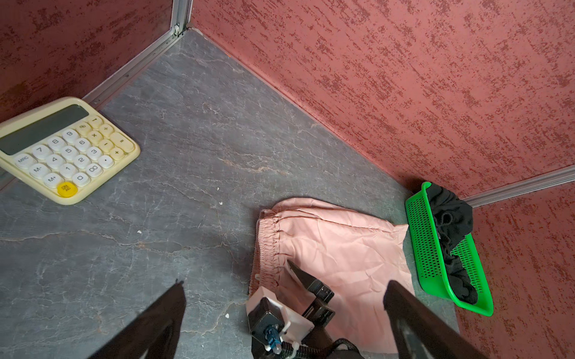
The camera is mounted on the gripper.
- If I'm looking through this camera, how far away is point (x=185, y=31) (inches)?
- 21.0 inches.
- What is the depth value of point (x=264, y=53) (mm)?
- 592 millimetres.
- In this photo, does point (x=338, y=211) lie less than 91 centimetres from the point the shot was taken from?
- Yes.
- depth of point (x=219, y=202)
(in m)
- 0.402 metres.
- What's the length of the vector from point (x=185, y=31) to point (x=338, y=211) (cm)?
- 59.9 centimetres.
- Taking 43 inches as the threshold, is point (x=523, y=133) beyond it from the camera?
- No.
